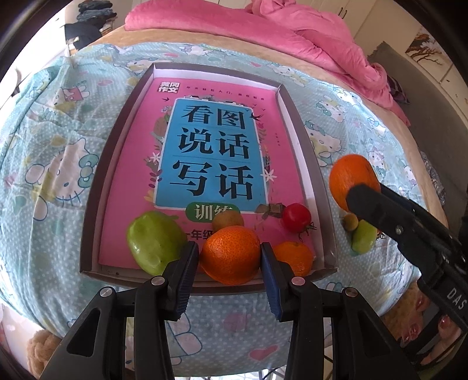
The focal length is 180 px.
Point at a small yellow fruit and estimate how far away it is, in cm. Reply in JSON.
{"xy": [350, 221], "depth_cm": 20.5}
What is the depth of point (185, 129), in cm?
19.7
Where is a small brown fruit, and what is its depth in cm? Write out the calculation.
Pixel: (226, 219)
Endpoints: (211, 223), (241, 216)
Apparent size = √((241 − 211)² + (223 − 216)²) = 31 px
Physical size ≈ 2.7 cm
Depth = focal length × physical size / apparent size = 180 × 2.7 / 31 = 15.7 cm
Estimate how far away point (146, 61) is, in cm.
25.4
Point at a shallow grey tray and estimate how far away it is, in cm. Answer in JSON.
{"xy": [99, 187], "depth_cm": 12.9}
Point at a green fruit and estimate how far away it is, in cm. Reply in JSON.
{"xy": [362, 239], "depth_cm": 19.1}
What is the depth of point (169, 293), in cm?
7.1
